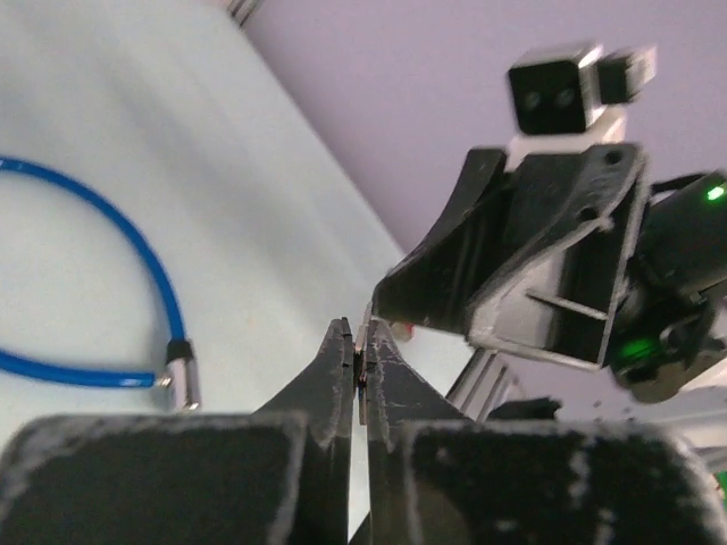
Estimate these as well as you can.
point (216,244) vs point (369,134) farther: point (369,134)
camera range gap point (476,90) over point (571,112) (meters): 0.478
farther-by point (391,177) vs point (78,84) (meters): 0.328
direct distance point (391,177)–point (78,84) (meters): 0.468
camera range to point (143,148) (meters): 0.505
